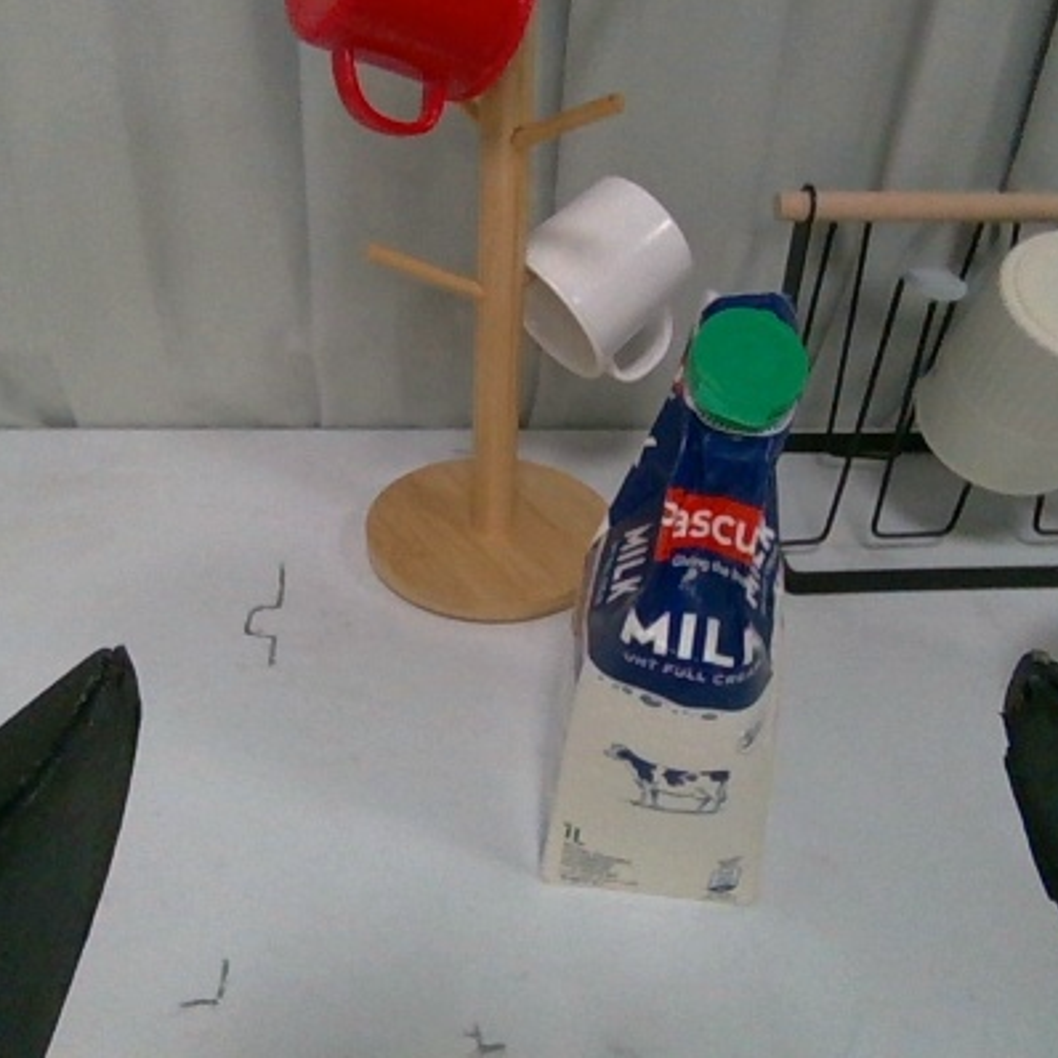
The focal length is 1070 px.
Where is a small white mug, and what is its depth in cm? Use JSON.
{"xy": [1054, 352], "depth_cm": 41.5}
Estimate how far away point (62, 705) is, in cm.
8.7
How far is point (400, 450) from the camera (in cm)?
61.6
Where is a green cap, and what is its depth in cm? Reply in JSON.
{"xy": [748, 365], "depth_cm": 27.0}
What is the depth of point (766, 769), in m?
0.330
